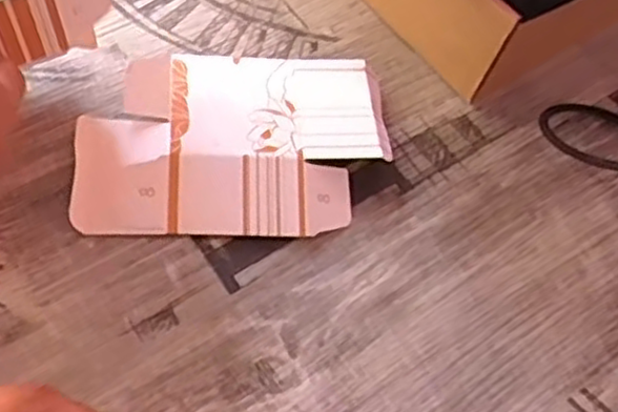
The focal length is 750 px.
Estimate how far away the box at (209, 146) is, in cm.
48.3
